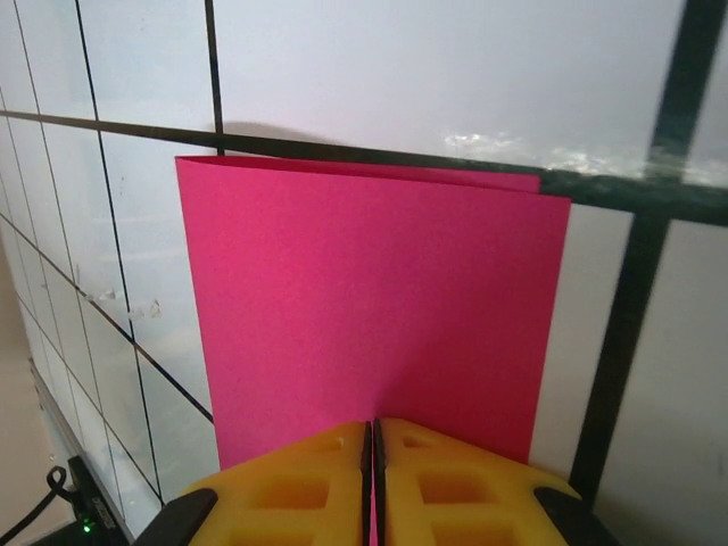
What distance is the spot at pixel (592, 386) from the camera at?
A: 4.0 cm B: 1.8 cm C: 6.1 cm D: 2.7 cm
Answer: C: 6.1 cm
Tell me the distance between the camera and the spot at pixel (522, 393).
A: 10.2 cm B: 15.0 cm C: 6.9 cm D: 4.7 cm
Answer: C: 6.9 cm
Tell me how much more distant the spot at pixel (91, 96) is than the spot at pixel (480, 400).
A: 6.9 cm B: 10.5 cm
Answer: B: 10.5 cm
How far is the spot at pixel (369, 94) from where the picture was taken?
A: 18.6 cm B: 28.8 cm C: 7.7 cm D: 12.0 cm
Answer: C: 7.7 cm
